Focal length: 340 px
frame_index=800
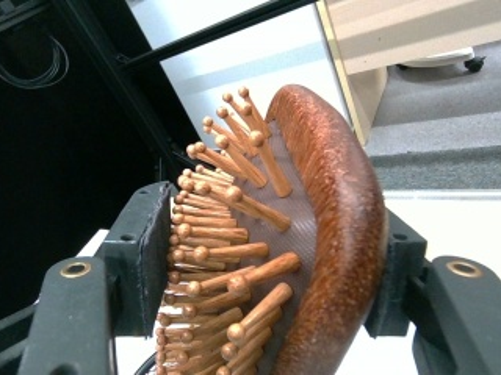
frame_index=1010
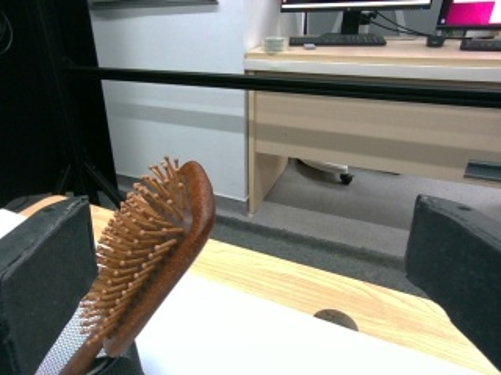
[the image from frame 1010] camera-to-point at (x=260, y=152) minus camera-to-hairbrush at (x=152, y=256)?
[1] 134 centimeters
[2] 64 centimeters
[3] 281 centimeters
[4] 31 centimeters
[1] 134 centimeters
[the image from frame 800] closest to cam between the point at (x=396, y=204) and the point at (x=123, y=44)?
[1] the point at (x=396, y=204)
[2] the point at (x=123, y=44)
[1] the point at (x=396, y=204)
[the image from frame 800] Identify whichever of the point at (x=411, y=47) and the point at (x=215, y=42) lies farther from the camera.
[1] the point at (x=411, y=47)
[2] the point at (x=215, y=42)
[2] the point at (x=215, y=42)
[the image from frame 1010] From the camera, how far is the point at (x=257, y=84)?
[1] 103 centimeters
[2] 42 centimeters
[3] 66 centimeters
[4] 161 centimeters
[1] 103 centimeters
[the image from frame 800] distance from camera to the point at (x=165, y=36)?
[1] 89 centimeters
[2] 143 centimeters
[2] 143 centimeters
